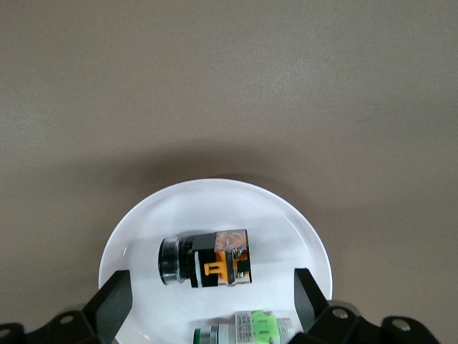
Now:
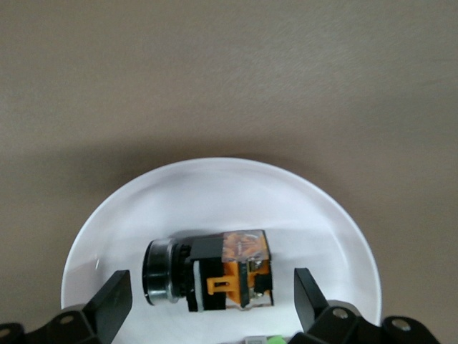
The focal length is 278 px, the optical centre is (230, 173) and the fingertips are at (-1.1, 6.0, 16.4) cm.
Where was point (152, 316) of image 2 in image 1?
[164, 295]
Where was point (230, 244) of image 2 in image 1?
[221, 240]
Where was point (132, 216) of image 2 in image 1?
[149, 221]
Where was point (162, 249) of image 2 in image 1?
[172, 244]
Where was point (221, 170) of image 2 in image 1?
[214, 186]
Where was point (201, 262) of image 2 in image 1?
[199, 252]
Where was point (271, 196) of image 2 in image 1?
[251, 205]
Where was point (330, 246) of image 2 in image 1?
[294, 240]
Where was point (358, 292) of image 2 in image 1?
[317, 273]
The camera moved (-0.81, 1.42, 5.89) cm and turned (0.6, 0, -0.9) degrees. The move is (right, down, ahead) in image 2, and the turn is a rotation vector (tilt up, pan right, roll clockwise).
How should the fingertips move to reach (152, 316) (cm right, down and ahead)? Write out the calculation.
Same point in image 1: (164, 295)
Lens distortion: small
With the camera's turn undone = (164, 295) rotated by (-0.6, 0, 0.9) degrees = (162, 297)
Disparity in y = 297 − 316 = -19 px
Pixels from centre = 297 − 173 = 124 px
Depth = (focal length × move down − pixels from centre × move ahead) ÷ disparity = (278 × 1.42 − 124 × 5.89) ÷ (-19) = (394.76 − 730.36) ÷ (-19) = -335.6 ÷ (-19) = 17.7 cm
Right of the camera ≈ -5.0 cm
Down from the camera ≈ 9.3 cm
From the fingertips = (right, down, depth) − fingertips = (-5.0, 9.3, 17.7) − (-1.1, 6.0, 16.4) = (-3.9, 3.3, 1.3) cm
Would the fingertips close on that exact spot? no
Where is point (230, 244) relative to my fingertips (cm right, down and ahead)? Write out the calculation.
Same point in image 1: (221, 240)
Lens distortion: small, but the parallax is too slight for a reliable depth
Depth ≈ 15.2 cm
Right of the camera = (x − centre x) × depth ÷ focal length = (230 − 230) × 15.2 ÷ 278 = 0.0 cm
Down from the camera = (y − centre y) × depth ÷ focal length = (244 − 173) × 15.2 ÷ 278 = 3.9 cm
From the fingertips = (right, down, depth) − fingertips = (0.0, 3.9, 15.2) − (-1.1, 6.0, 16.4) = (1.1, -2.1, -1.2) cm
Would the fingertips close on that exact spot? no
